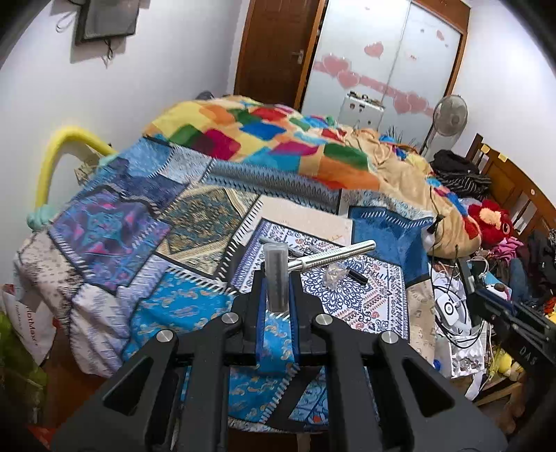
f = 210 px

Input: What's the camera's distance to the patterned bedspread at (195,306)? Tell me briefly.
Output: The camera is 28.2 cm from the patterned bedspread at (195,306).
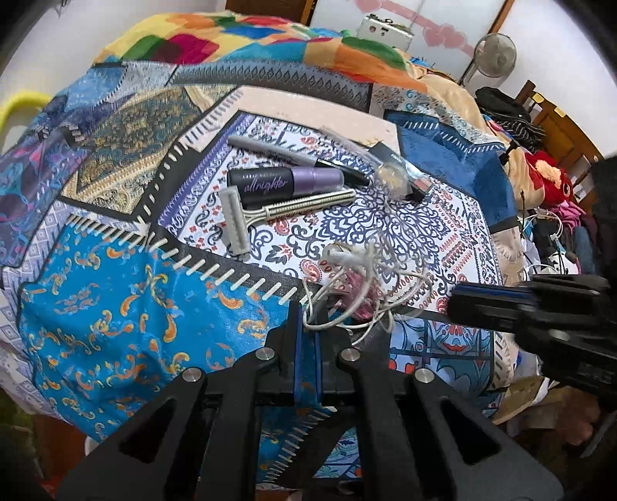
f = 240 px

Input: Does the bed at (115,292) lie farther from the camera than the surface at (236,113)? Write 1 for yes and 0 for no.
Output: 0
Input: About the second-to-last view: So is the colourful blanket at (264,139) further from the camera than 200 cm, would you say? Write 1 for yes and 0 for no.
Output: 0
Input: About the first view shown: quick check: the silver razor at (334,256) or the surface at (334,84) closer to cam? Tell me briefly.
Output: That would be the silver razor at (334,256).
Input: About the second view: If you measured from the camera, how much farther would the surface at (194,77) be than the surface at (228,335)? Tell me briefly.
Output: Roughly 20.9 cm.
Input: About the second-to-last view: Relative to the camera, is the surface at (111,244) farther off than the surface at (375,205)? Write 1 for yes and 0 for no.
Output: 0
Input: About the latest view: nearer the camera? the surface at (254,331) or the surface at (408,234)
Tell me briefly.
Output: That's the surface at (254,331).
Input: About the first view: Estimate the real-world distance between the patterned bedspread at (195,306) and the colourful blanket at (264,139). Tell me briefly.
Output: About 59.1 cm, straight-line.
